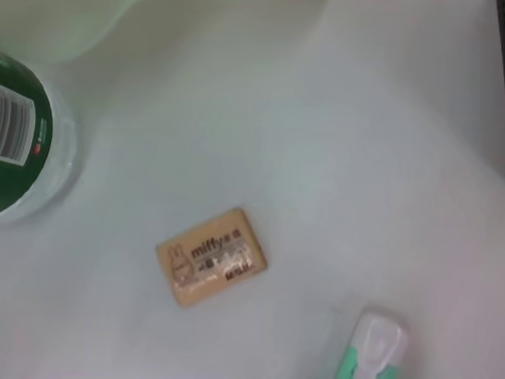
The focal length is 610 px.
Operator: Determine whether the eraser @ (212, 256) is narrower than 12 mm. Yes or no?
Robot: no
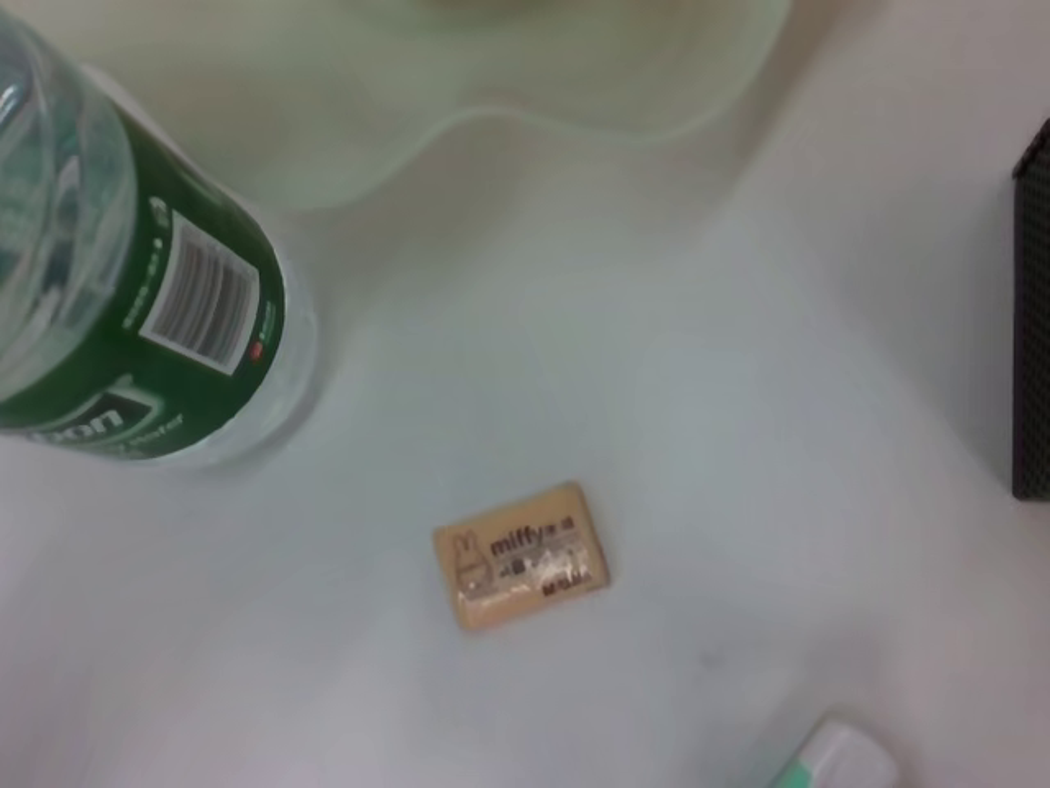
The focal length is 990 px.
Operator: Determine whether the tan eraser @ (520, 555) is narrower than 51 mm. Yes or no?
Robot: yes
